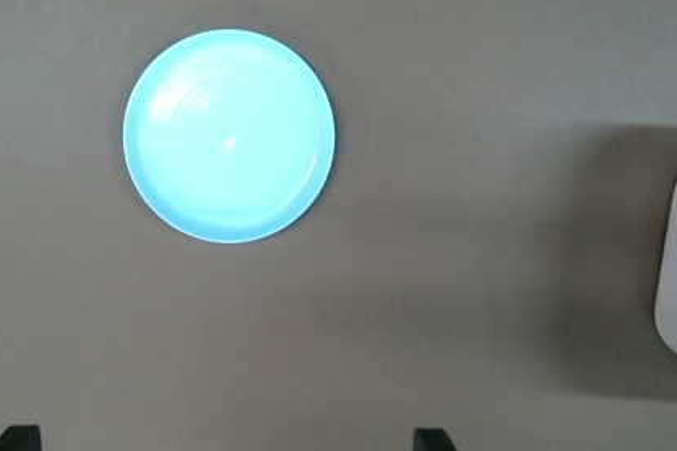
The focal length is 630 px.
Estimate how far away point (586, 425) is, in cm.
60.7
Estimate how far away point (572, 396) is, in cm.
60.3
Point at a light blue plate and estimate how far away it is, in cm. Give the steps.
Position in the image: (226, 117)
Edges: (228, 30), (228, 242)
Span in pixels = 242 − 30 = 212 px
Real span ≈ 18.7 cm
Distance from the camera = focal length × real span / span in pixels = 630 × 18.7 / 212 = 55.6 cm
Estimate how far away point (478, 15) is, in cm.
55.5
